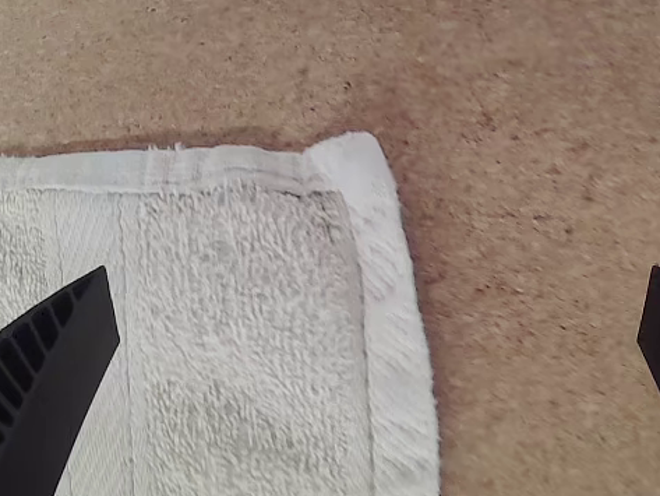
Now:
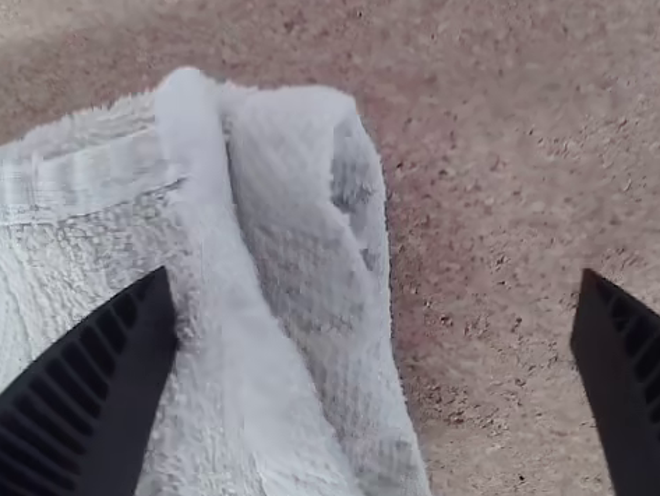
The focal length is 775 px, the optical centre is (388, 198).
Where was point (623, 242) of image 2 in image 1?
out of view
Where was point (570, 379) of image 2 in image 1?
out of view
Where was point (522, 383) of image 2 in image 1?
out of view
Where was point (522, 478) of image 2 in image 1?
out of view
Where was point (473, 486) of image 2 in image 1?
out of view
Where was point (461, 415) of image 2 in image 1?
out of view
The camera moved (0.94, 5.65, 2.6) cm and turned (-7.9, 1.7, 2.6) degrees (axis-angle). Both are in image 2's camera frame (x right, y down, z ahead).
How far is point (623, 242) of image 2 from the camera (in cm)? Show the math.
Match in image 1: out of view, so can't triangulate
Depth by eye ≈ 13.1 cm
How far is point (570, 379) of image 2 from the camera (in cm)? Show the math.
Match in image 1: out of view, so can't triangulate
Depth by eye ≈ 13.2 cm
